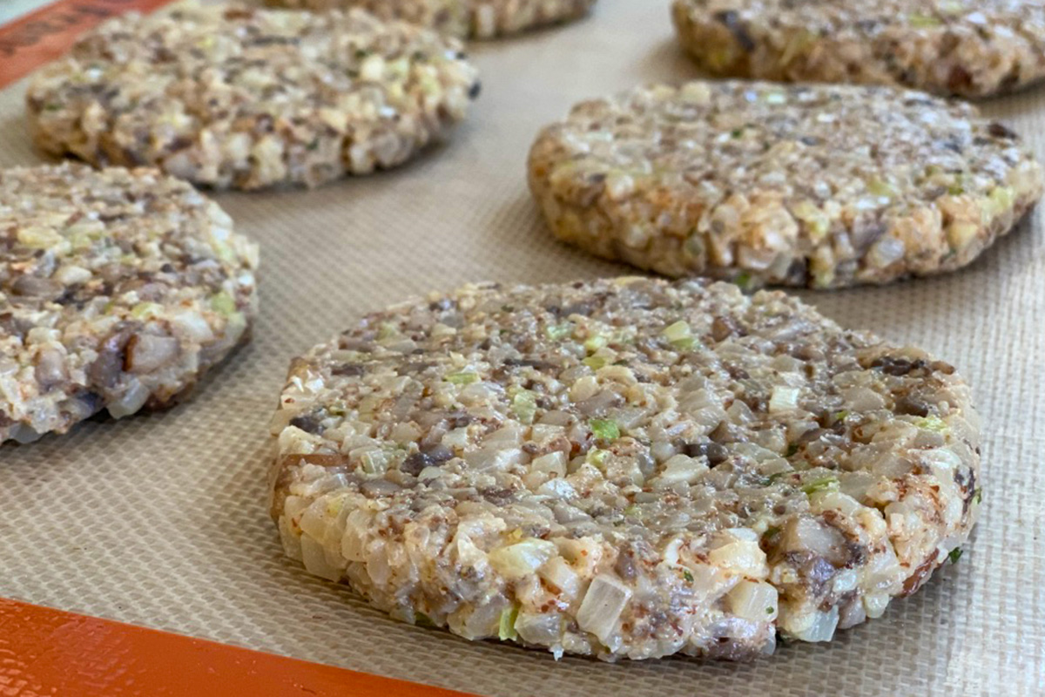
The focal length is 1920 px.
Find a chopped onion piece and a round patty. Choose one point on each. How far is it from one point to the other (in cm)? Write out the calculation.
Chopped onion piece: at (603, 606), depth: about 24.7 cm
Round patty: at (622, 466), depth: about 26.7 cm
Gap in the image plane: about 1.7 cm
Depth gap = 26.7 - 24.7 = 2.0 cm
Straight-line distance = sqrt(gap in the image plane^2 + depth gap^2) = sqrt(1.7^2 + 2.0^2) = 2.6 cm
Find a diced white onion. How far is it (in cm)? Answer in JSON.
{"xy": [522, 557], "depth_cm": 24.8}
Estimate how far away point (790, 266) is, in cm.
33.9
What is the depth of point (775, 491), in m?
0.261
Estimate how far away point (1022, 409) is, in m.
0.310
